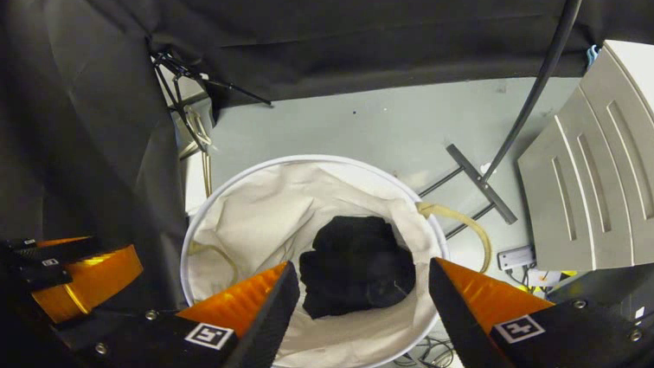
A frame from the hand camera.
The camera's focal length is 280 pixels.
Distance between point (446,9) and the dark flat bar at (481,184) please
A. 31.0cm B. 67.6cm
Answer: B
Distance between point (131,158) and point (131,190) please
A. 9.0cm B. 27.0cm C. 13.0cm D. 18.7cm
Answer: C
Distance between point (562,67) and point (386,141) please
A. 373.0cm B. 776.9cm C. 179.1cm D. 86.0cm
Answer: D
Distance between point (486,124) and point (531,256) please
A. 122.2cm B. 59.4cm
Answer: B
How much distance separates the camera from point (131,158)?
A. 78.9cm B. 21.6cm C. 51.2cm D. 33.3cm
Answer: A
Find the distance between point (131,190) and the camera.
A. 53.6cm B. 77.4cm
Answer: B
